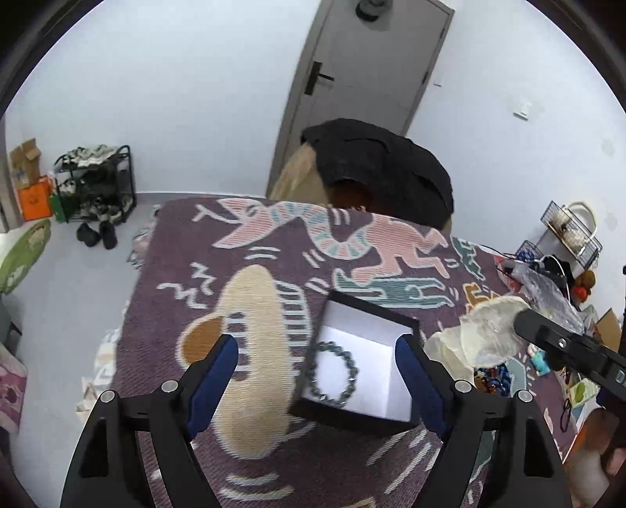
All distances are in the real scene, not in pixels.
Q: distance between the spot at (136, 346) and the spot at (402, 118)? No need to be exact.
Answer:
74 inches
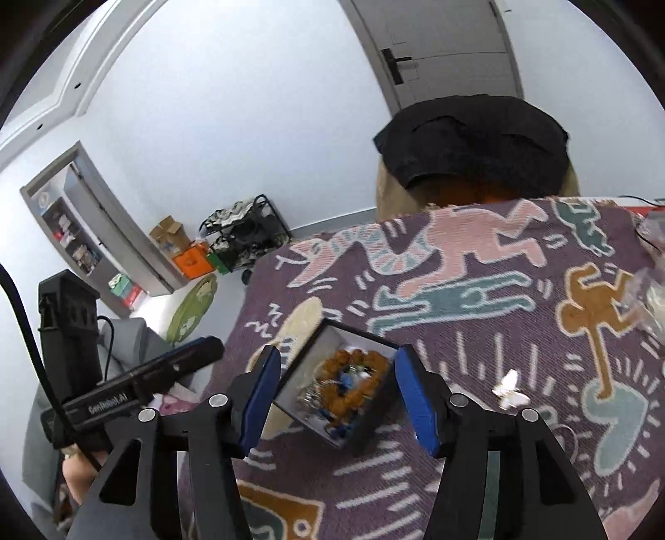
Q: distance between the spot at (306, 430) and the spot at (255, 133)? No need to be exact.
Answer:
69 inches
